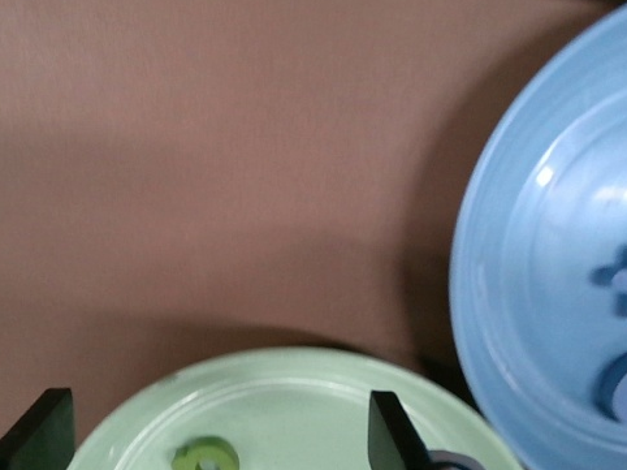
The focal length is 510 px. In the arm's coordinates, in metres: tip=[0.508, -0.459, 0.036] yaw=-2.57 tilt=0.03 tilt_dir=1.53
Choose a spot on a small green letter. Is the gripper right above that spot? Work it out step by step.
Small green letter: at (206, 464)
Where the gripper would land: (227, 381)
Error right in the image ≈ -0.010 m
Error up in the image ≈ -0.040 m
Image right, in the arm's axes = (cos(yaw), sin(yaw)) = (cos(-2.57), sin(-2.57)) = (-0.841, -0.541)
Image up, in the arm's axes = (-sin(yaw), cos(yaw)) = (0.541, -0.841)
Move = error right · image right + error up · image up = -0.010 · (-0.841, -0.541) + (-0.040) · (0.541, -0.841) = (-0.013, 0.039) m
Target = tip + move = (0.508, -0.459) + (-0.013, 0.039) = (0.495, -0.420) m
Distance to move = √((-0.013)² + 0.039²) = 0.041 m
Lined up (within 0.02 m)? 0.041 ≥ 0.02, so no
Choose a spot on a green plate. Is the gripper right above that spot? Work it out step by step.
Green plate: at (288, 405)
Where the gripper would land: (227, 381)
Error right in the image ≈ 0.024 m
Error up in the image ≈ -0.014 m
Image right, in the arm's axes = (cos(yaw), sin(yaw)) = (cos(-2.57), sin(-2.57)) = (-0.841, -0.541)
Image up, in the arm's axes = (-sin(yaw), cos(yaw)) = (0.541, -0.841)
Move = error right · image right + error up · image up = 0.024 · (-0.841, -0.541) + (-0.014) · (0.541, -0.841) = (-0.028, -0.001) m
Target = tip + move = (0.508, -0.459) + (-0.028, -0.001) = (0.480, -0.460) m
Distance to move = √((-0.028)² + (-0.001)²) = 0.028 m
Lined up (within 0.02 m)? 0.028 ≥ 0.02, so no
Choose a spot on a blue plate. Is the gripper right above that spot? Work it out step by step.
Blue plate: at (558, 255)
Where the gripper would land: (227, 381)
Error right in the image ≈ 0.128 m
Error up in the image ≈ 0.046 m
Image right, in the arm's axes = (cos(yaw), sin(yaw)) = (cos(-2.57), sin(-2.57)) = (-0.841, -0.541)
Image up, in the arm's axes = (-sin(yaw), cos(yaw)) = (0.541, -0.841)
Move = error right · image right + error up · image up = 0.128 · (-0.841, -0.541) + 0.046 · (0.541, -0.841) = (-0.083, -0.108) m
Target = tip + move = (0.508, -0.459) + (-0.083, -0.108) = (0.425, -0.567) m
Distance to move = √((-0.083)² + (-0.108)²) = 0.136 m
Lined up (within 0.02 m)? 0.136 ≥ 0.02, so no
